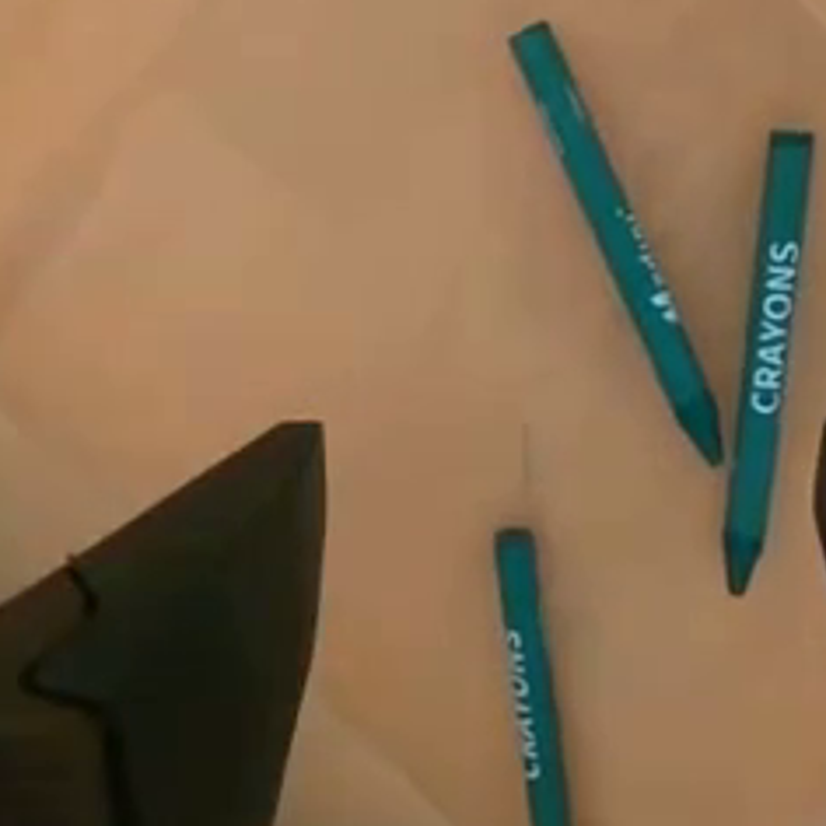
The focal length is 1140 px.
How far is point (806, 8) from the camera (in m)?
0.203
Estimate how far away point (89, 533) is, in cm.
23.7
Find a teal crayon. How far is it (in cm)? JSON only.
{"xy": [631, 271], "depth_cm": 20.8}
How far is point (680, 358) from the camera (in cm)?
20.9
